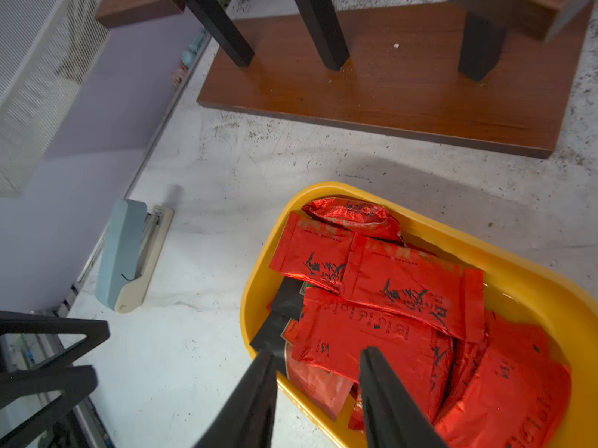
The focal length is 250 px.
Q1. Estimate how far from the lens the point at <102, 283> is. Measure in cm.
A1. around 36.7 cm

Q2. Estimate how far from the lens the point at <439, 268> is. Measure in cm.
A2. around 19.5 cm

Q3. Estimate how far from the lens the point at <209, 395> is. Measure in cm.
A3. around 31.1 cm

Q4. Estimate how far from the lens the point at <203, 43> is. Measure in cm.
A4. around 51.0 cm

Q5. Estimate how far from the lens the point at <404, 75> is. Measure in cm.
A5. around 26.7 cm

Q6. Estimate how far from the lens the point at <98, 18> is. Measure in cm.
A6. around 29.3 cm

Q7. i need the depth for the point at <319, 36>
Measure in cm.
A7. around 26.9 cm

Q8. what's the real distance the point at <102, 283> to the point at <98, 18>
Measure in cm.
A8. around 30.3 cm

